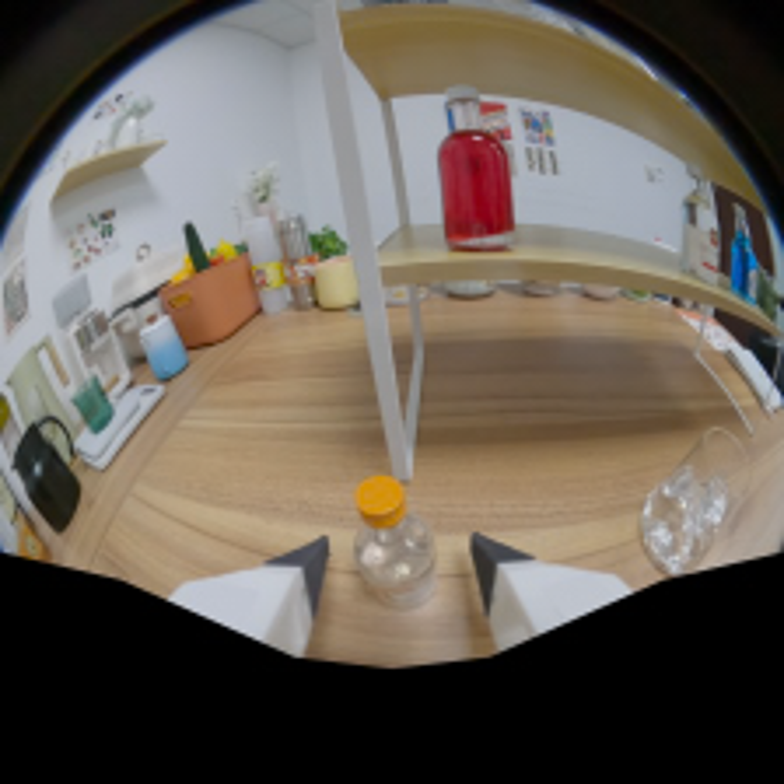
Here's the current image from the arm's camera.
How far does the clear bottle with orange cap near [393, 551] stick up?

Approximately 0.098 m

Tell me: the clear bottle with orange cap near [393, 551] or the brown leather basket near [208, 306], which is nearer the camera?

The clear bottle with orange cap

